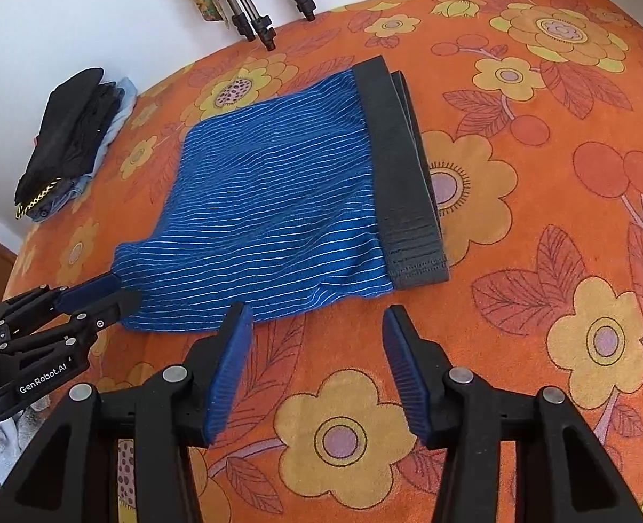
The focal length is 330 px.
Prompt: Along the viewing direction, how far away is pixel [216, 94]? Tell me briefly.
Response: Pixel [216, 94] has a depth from the camera of 373 millimetres.

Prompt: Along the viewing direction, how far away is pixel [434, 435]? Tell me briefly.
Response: Pixel [434, 435] has a depth from the camera of 67 millimetres.

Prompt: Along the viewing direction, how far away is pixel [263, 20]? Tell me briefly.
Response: Pixel [263, 20] has a depth from the camera of 342 millimetres.

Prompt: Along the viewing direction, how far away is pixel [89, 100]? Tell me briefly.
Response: Pixel [89, 100] has a depth from the camera of 420 millimetres.

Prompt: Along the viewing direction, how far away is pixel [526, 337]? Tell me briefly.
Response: Pixel [526, 337] has a depth from the camera of 141 millimetres.

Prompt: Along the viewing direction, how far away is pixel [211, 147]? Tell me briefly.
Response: Pixel [211, 147] has a depth from the camera of 298 millimetres.

